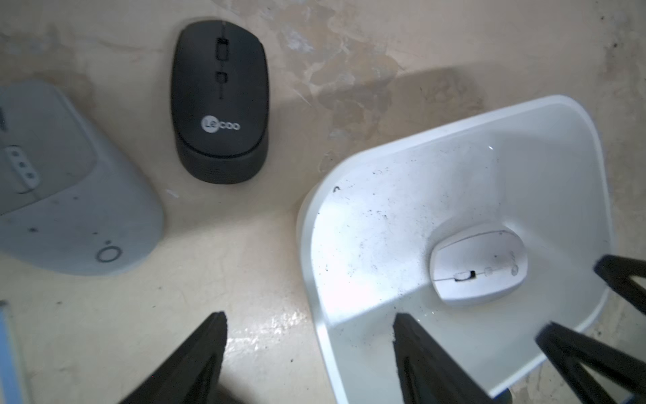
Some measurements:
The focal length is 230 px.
### distance camera point (x=377, y=281)
Measure in cm. Answer in a sentence.
The depth is 19.0 centimetres.

### In three-dimensional space, how far apart are point (x=377, y=281) and point (x=292, y=368)? Measure in cm. Tell me briefly.
Roughly 9.2 centimetres.

### Need depth of point (x=421, y=161) from the camera. Measure in cm. Answer in a sentence.
I'd estimate 20.0 centimetres.

